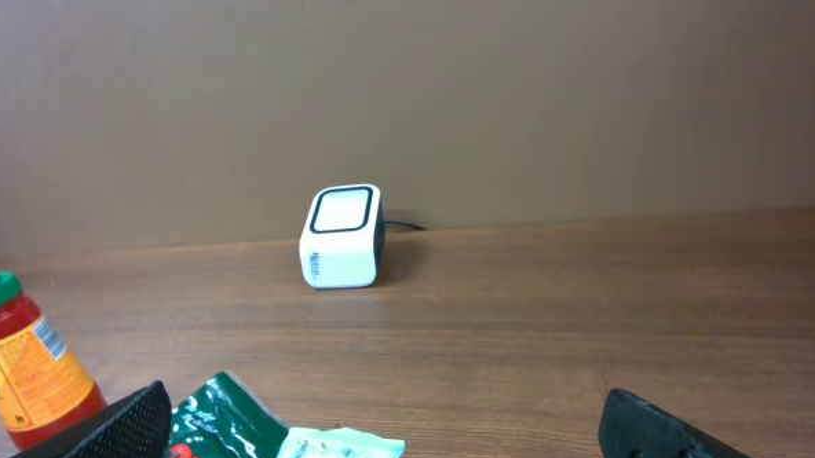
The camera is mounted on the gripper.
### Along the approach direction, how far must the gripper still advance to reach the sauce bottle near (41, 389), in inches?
6.7 inches

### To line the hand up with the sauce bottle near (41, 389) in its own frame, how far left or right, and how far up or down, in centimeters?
left by 24.5 centimeters, then down by 15.2 centimeters

